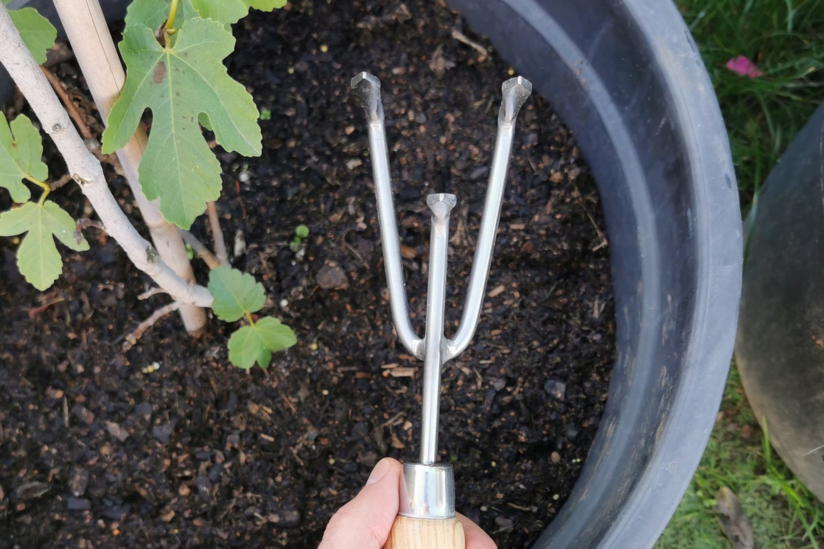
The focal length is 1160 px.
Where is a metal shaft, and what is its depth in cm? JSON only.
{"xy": [435, 324], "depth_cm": 39.6}
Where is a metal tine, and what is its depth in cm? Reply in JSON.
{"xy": [440, 240], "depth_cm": 39.3}
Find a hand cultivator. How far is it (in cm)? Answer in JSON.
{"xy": [429, 482], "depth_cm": 38.6}
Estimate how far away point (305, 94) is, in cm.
51.9
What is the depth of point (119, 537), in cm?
49.7
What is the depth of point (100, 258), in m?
0.507
